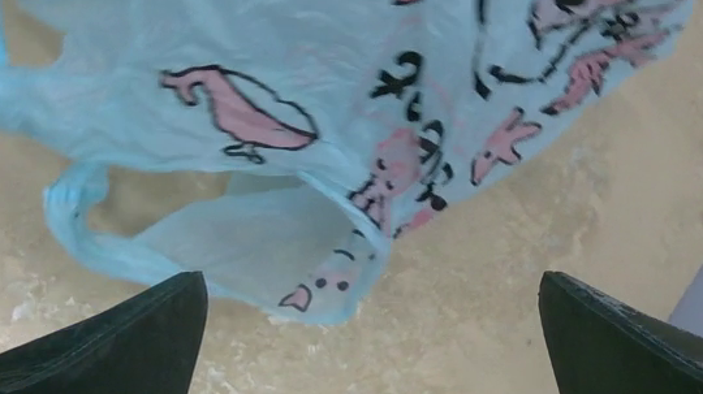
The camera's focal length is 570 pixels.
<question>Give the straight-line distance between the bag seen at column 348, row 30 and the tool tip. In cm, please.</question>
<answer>About 11.6 centimetres straight-line.</answer>
